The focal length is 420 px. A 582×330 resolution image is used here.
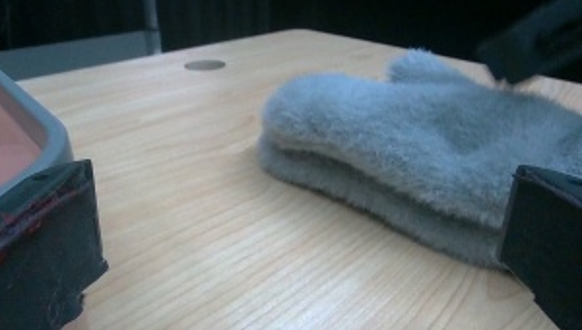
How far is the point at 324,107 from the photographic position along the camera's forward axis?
0.747 feet

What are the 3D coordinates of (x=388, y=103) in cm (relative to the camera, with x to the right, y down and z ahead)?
(4.9, -3.1, 21.8)

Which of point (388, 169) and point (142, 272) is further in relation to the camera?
point (388, 169)

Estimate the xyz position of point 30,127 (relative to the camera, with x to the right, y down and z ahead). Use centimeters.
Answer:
(-7.7, -1.1, 11.7)

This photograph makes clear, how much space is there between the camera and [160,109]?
368mm

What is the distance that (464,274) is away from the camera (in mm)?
196

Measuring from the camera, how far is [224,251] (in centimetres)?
20.2

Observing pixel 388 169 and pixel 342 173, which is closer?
pixel 388 169

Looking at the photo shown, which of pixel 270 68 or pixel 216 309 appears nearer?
pixel 216 309

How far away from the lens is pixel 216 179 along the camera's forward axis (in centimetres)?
26.3

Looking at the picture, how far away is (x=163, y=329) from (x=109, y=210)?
9.4 centimetres

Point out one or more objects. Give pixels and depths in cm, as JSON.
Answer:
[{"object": "pale wood-grain tabletop", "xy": [237, 261], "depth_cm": 19.6}]

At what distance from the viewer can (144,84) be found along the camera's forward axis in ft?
1.415

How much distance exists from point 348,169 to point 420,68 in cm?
6.8

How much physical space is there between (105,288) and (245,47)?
1.527 feet

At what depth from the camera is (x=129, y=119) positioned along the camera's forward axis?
0.348m

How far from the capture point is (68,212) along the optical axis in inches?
2.80

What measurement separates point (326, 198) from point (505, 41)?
119 millimetres
